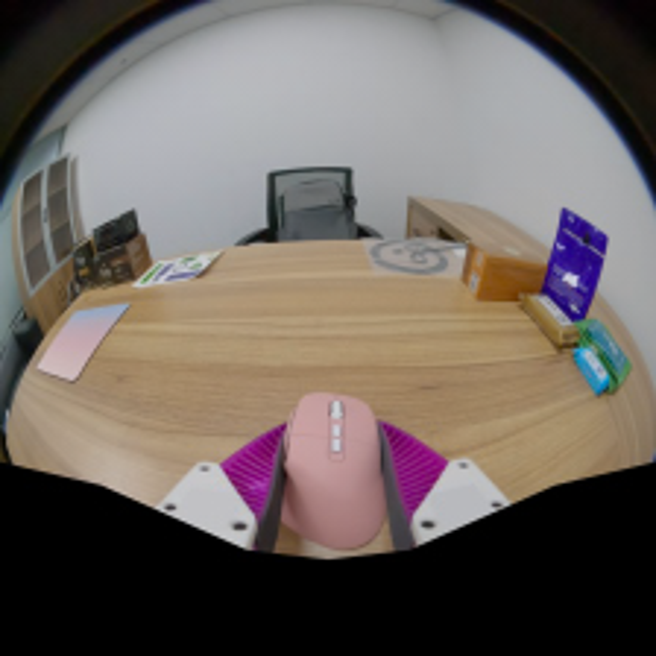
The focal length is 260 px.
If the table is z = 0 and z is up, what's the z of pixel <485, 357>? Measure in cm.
It's 0.0 centimeters up.
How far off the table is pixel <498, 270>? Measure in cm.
It's 5.4 centimeters up.
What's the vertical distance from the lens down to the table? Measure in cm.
It's 19.1 centimeters up.
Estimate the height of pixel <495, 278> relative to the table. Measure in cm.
It's 4.1 centimeters up.
